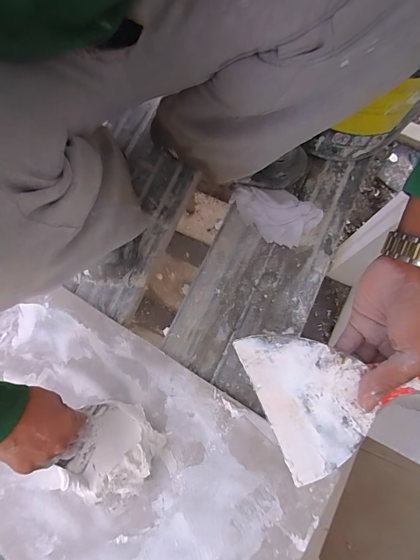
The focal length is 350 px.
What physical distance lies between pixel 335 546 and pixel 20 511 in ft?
6.327

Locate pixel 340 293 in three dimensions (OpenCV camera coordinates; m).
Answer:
(0.840, 0.085, 2.240)

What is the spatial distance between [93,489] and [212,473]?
0.171 metres

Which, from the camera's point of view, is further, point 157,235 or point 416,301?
point 157,235

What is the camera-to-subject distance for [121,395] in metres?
0.549

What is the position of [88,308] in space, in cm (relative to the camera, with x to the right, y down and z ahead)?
(-20.3, 4.7, 58.2)

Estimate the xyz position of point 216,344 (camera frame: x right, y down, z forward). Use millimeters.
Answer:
(11, 109, 582)

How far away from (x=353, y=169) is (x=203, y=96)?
36.3 centimetres

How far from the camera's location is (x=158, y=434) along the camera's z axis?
529mm

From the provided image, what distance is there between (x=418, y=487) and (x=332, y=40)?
246.6 cm

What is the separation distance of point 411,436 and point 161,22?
733mm

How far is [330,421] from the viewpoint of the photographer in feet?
1.017

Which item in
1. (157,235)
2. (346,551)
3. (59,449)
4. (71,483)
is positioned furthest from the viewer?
(346,551)

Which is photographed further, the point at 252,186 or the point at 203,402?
the point at 252,186

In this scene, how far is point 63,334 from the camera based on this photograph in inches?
22.45

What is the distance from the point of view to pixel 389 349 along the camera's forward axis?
317mm

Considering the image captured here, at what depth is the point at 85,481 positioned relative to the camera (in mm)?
497

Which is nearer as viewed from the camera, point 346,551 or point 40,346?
point 40,346

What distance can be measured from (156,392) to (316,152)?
0.518m

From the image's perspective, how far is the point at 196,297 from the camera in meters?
0.602

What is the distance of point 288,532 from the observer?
0.502 m

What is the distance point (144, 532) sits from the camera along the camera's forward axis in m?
0.501

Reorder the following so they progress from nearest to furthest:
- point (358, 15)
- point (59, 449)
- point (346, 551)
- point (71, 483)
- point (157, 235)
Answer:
point (358, 15) < point (59, 449) < point (71, 483) < point (157, 235) < point (346, 551)
